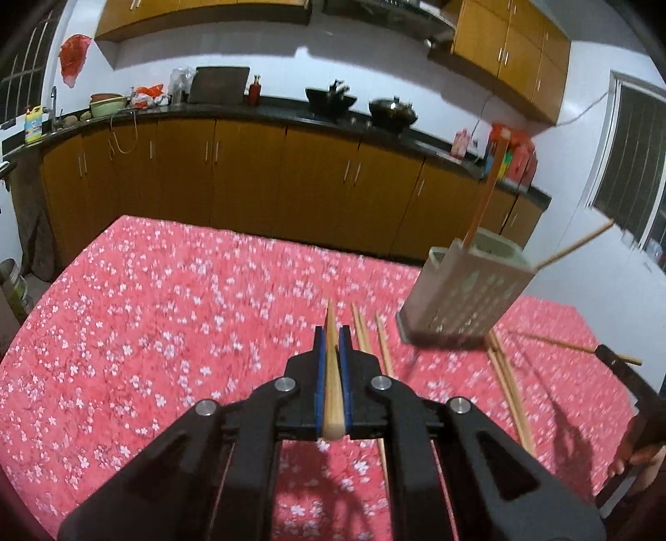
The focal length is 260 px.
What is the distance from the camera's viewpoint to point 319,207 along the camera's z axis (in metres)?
1.375

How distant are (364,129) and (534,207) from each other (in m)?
1.376

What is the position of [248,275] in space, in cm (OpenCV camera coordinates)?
(-10.9, 0.5, 31.9)

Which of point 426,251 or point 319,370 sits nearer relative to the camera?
point 319,370

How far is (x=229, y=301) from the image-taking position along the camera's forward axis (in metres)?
0.277

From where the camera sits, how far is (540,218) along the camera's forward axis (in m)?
1.473

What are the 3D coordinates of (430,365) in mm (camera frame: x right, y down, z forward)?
(115, 110, 270)

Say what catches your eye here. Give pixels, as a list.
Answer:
- single chopstick (332,375)

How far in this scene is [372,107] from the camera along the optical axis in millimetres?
1298

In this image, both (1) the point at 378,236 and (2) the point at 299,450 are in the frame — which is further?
(1) the point at 378,236

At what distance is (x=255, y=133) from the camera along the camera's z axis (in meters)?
1.097

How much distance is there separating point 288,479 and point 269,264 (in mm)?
268

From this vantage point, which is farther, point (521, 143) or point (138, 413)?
point (521, 143)

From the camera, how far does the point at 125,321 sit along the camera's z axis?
20.5 cm

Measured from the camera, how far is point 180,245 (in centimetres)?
32.9

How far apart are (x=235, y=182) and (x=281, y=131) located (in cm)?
36.4

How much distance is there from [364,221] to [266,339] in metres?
1.276

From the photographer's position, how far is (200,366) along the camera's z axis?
0.663 ft
